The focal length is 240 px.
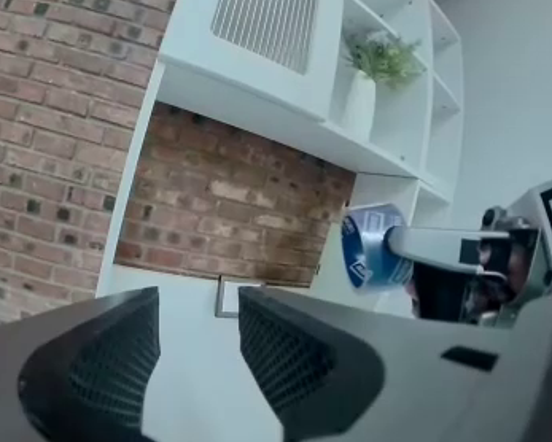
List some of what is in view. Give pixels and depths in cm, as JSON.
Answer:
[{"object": "roll", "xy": [373, 245], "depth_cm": 23.3}]

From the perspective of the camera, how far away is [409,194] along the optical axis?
0.693 metres

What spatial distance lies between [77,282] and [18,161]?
0.381 metres

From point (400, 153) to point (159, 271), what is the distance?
2.603ft

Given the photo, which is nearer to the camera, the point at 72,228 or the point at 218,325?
the point at 72,228

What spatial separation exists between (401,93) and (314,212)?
1.634 feet

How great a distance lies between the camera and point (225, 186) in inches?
27.49

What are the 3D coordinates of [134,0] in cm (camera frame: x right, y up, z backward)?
(-35.1, 60.2, -40.0)

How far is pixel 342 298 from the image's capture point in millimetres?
758

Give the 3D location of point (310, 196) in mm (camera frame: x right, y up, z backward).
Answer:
(126, 86, -887)

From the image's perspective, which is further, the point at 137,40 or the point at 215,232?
the point at 215,232

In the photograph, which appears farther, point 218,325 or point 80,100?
point 218,325

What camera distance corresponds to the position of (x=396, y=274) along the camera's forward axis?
0.232 metres

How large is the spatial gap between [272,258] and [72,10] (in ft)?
3.289

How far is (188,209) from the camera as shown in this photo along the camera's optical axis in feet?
2.152

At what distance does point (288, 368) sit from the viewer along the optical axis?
9.1 cm

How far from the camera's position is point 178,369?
642mm

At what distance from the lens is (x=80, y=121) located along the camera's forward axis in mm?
429
